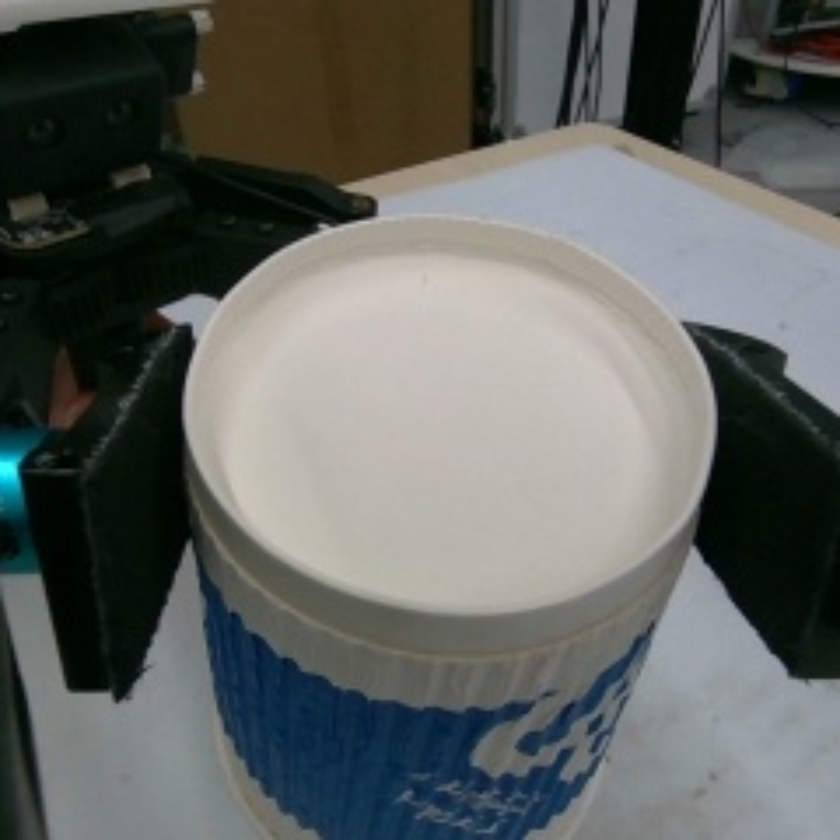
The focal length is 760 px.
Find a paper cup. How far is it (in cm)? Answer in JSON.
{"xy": [449, 411], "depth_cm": 8.6}
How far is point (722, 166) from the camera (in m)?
2.137
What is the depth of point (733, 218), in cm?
50.3
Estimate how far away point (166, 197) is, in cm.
19.1
